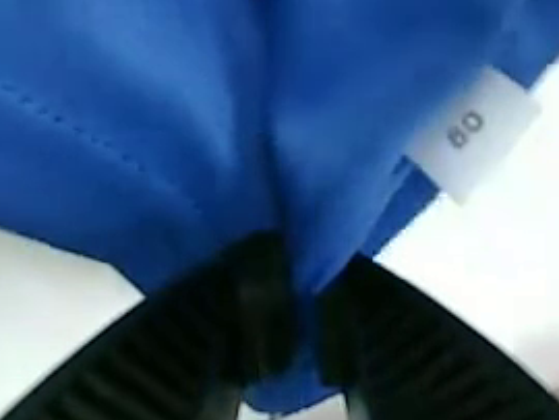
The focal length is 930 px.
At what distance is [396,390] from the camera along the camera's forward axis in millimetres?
101

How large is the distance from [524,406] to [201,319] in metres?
0.04

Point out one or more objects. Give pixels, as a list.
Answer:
- small white tag (468, 131)
- fabric (290, 48)

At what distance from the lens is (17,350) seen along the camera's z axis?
0.19 m

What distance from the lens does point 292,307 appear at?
0.13m

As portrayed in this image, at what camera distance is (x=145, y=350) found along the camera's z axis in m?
0.11

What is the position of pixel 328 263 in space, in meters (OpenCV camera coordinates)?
(0.007, 0.008, 0.133)

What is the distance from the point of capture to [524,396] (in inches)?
3.84

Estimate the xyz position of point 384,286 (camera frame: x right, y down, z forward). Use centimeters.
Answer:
(1.4, 1.0, 12.1)

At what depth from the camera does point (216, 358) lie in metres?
0.11

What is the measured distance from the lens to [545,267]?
18.2 centimetres

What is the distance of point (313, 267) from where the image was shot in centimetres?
13.3

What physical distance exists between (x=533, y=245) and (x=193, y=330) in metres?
0.09
